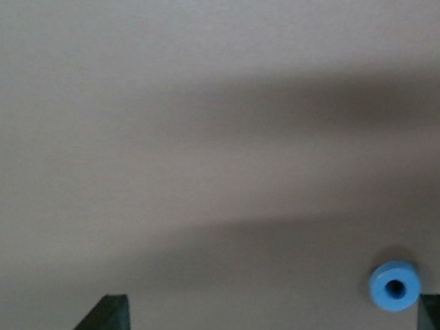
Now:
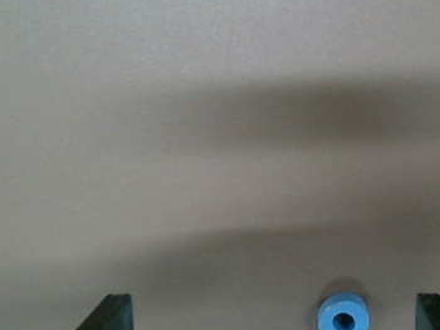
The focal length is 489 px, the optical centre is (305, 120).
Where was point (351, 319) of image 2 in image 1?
[402, 285]
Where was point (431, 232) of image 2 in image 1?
out of view
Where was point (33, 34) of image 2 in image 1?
[93, 19]
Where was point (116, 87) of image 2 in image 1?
[172, 67]
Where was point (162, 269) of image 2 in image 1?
[220, 241]
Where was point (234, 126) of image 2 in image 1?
[286, 101]
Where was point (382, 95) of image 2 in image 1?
[429, 67]
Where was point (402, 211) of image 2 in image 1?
out of view
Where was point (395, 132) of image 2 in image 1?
out of view
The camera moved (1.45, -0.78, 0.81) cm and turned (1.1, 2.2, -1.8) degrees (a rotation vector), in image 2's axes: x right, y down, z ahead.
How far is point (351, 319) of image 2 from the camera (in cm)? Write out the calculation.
Match in image 1: (402, 285)
Lens distortion: small
Corrected for the turn = (402, 285) rotated by (-1.1, -2.2, 1.8) degrees = (378, 297)
Shift in x = 378 − 351 = 27 px
Pixels from centre = 378 − 305 = 73 px
Depth = (focal length × move right − pixels from centre × move ahead) ÷ shift = (489 × 1.45 − 73 × 0.81) ÷ 27 = (709.05 − 59.13) ÷ 27 = 649.92 ÷ 27 = 24.1 cm
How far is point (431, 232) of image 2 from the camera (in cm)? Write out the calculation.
Match in image 1: out of view, so can't triangulate
Depth by eye ≈ 23.7 cm
